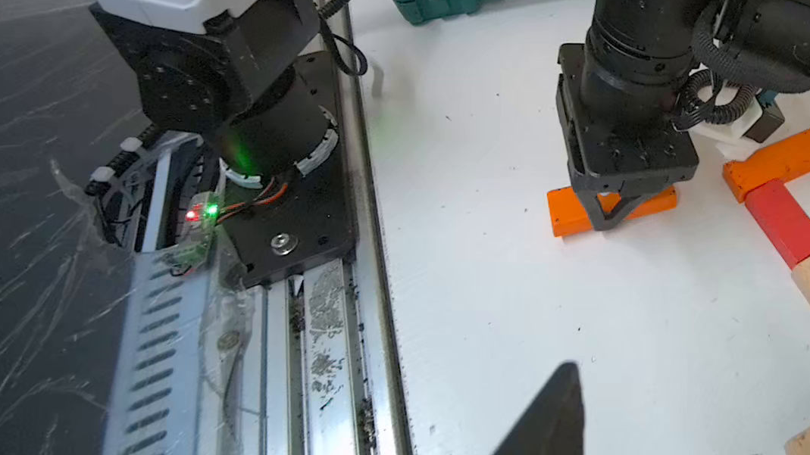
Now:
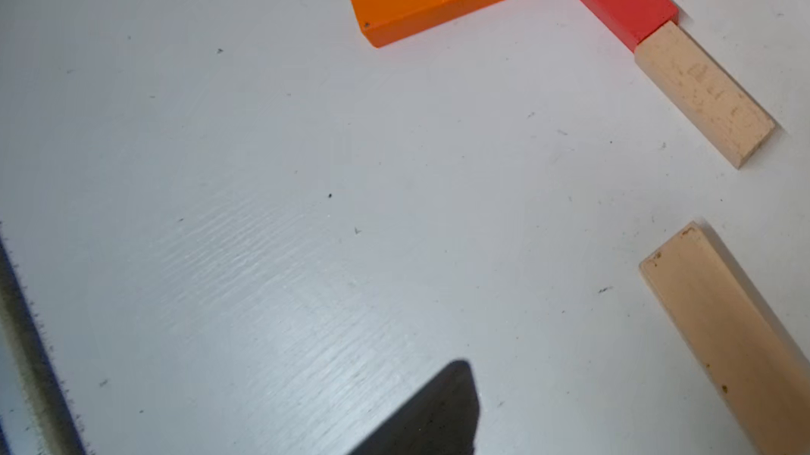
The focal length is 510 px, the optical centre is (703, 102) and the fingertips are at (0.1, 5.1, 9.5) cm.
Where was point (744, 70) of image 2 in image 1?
out of view
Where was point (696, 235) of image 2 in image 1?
out of view
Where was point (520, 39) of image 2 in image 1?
[711, 243]
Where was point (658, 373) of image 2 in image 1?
out of view
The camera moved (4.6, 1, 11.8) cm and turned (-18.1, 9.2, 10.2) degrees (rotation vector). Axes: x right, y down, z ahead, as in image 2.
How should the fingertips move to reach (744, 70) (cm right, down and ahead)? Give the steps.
Match in image 1: out of view, so can't triangulate
Depth by eye ≈ 27.5 cm
Right of the camera = (x - centre x) * depth / focal length = (744 - 703) * 27.5 / 510 = 2.2 cm
Down from the camera = (y - centre y) * depth / focal length = (70 - 102) * 27.5 / 510 = -1.7 cm
From the fingertips = (right, down, depth) - fingertips = (2.2, -1.7, 27.5) - (0.1, 5.1, 9.5) = (2.1, -6.8, 18.0) cm
Between the fingers? no
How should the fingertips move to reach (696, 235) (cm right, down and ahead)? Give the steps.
Match in image 1: out of view, so can't triangulate
Depth by eye ≈ 22.1 cm
Right of the camera ≈ -0.3 cm
Down from the camera ≈ 5.4 cm
From the fingertips = (right, down, depth) - fingertips = (-0.3, 5.4, 22.1) - (0.1, 5.1, 9.5) = (-0.4, 0.3, 12.6) cm
Between the fingers? no
